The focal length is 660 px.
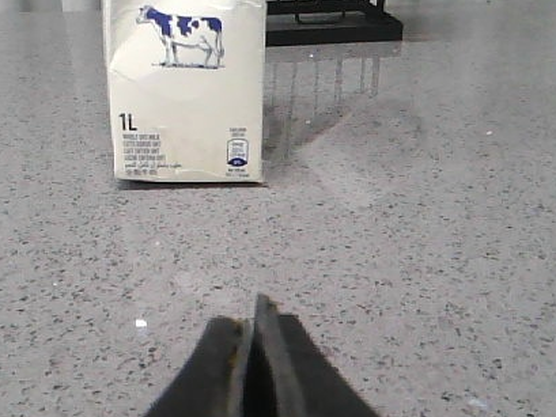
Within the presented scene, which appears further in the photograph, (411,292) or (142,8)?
(142,8)

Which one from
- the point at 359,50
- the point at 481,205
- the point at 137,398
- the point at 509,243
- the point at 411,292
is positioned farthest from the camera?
the point at 359,50

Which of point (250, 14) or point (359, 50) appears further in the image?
point (359, 50)

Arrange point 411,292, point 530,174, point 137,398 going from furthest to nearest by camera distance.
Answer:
1. point 530,174
2. point 411,292
3. point 137,398

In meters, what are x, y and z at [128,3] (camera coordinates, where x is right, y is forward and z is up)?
(-0.065, 0.289, 0.090)

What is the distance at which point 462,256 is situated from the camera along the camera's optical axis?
27.6cm

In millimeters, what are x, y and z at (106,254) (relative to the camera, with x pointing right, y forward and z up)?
(-71, 273, -19)

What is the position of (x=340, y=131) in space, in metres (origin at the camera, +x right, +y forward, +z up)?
(0.038, 0.403, 0.047)

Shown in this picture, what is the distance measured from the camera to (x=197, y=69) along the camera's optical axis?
30.2 centimetres

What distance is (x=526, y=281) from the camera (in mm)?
261

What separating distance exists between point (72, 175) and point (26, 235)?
0.063m

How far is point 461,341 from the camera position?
22.8 cm

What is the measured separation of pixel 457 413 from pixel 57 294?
0.147 metres

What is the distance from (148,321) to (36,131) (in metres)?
0.211

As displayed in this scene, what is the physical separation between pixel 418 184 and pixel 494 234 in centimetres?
5.6

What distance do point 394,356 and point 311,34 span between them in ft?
1.377

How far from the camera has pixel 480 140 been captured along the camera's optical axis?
1.283 feet

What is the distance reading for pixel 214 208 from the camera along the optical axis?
0.311 m

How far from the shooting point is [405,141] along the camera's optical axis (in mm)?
388

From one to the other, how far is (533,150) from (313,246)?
16.7cm

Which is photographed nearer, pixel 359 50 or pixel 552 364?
pixel 552 364

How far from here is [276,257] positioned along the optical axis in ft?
0.897

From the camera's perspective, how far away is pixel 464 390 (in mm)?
207
